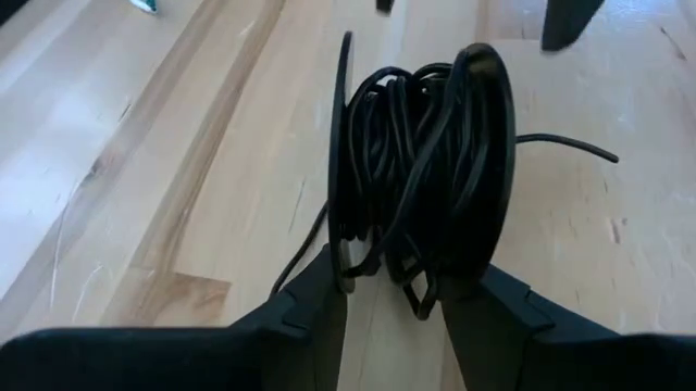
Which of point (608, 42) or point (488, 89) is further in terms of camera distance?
point (608, 42)

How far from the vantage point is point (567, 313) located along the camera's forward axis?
61 mm

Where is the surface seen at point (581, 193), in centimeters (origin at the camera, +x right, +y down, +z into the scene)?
(8.5, -0.2, 12.9)

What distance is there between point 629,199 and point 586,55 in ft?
0.26

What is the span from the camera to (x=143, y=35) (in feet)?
0.70

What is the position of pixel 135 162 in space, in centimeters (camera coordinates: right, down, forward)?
(-9.9, -1.7, 16.1)

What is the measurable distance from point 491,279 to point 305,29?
17.6 centimetres

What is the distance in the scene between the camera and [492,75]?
7.4cm

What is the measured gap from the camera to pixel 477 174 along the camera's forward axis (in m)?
0.07

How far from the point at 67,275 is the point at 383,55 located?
0.17 meters

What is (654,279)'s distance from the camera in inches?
4.37

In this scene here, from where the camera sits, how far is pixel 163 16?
221 mm

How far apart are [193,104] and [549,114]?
167 millimetres

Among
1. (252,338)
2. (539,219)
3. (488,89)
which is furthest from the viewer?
(539,219)

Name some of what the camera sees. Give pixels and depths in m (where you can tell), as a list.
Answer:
- cords [405, 163]
- black spool [419, 186]: 0.081 m

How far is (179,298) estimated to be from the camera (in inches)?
4.91

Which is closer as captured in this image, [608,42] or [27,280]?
[27,280]

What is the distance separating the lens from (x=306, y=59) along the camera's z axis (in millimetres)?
184
